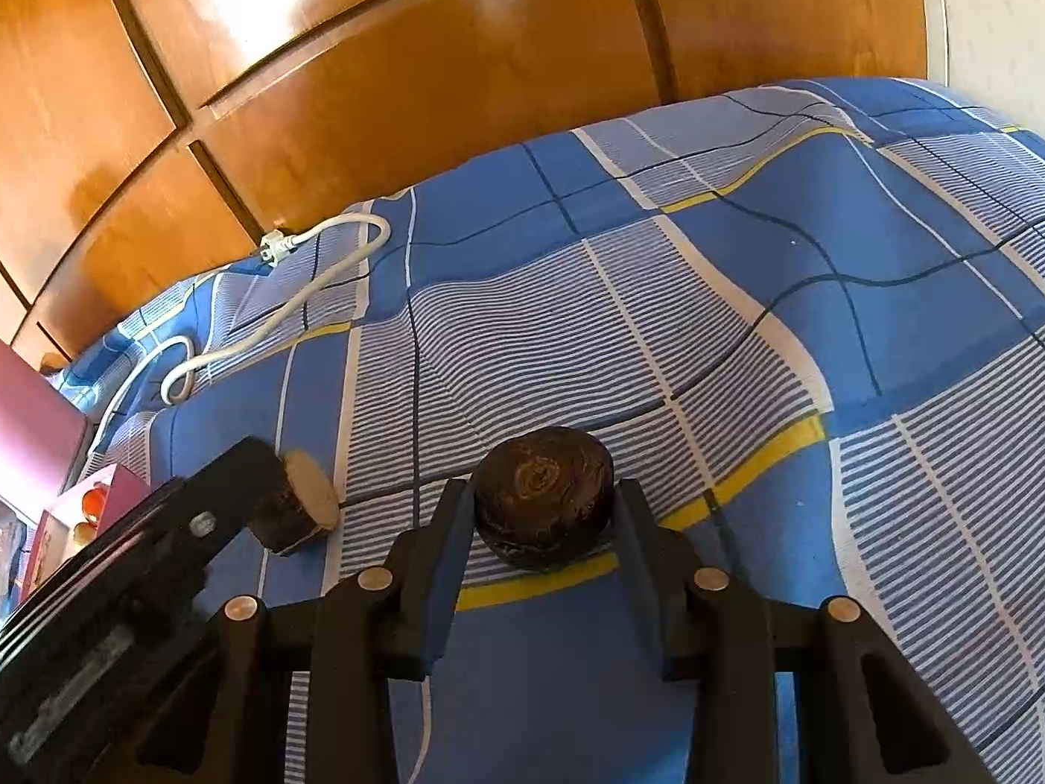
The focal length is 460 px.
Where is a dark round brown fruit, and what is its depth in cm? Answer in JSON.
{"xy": [543, 497], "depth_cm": 11.2}
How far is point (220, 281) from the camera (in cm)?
32.4
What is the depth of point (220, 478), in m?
0.091
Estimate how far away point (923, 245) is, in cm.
14.7
